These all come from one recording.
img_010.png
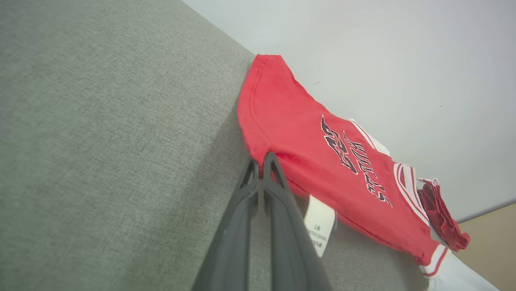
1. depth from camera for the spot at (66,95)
About 4.9 inches from the camera.
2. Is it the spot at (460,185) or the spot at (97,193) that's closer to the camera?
The spot at (97,193) is closest.
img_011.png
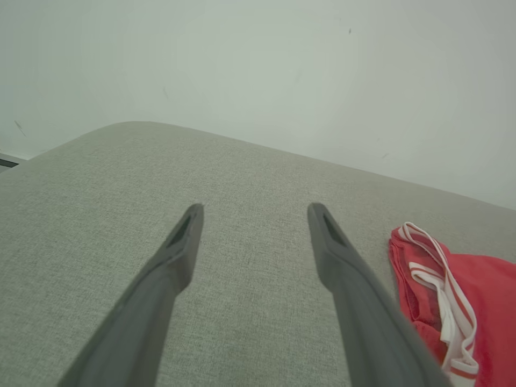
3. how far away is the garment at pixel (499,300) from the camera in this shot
8.6 inches.
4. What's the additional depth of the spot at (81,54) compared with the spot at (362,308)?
Estimated 22.5 inches.
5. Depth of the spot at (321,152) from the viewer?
27.2 inches, roughly.
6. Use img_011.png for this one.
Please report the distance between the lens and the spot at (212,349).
Its depth is about 6.9 inches.
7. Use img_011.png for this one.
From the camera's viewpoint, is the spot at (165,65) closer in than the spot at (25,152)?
Yep.
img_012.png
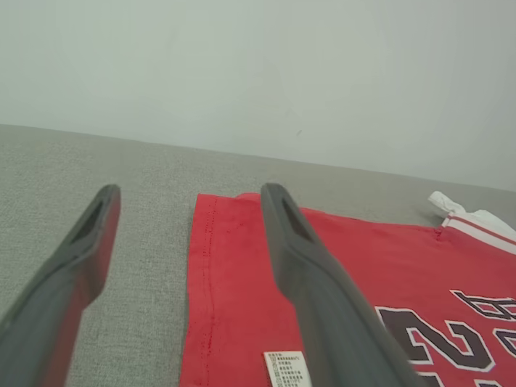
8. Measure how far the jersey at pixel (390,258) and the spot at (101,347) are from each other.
roughly 10.4 inches
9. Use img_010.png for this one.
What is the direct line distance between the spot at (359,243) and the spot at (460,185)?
It comes to 42.3 inches.
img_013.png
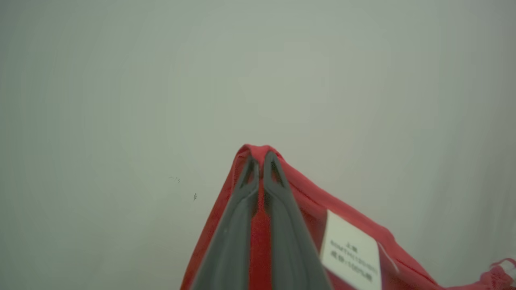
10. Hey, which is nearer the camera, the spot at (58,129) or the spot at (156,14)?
The spot at (58,129) is closer.
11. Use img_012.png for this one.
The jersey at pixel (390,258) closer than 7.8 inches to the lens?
Nope.
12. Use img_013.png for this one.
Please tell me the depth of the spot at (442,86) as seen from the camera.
Approximately 17.8 inches.
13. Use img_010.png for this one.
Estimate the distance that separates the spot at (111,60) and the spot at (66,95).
Around 2.1 inches.
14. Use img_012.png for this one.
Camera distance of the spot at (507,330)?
About 12.3 inches from the camera.
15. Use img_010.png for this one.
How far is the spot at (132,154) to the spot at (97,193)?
About 1.2 inches apart.
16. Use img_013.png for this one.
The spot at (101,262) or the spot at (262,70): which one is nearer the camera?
The spot at (101,262), by the look of it.
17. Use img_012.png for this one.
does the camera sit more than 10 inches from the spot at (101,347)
Nope.
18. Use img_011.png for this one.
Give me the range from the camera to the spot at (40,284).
It's roughly 7.3 inches from the lens.
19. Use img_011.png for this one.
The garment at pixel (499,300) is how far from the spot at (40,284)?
Somewhere around 15.0 inches.
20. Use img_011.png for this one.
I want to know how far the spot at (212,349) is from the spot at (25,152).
They're about 37.4 inches apart.
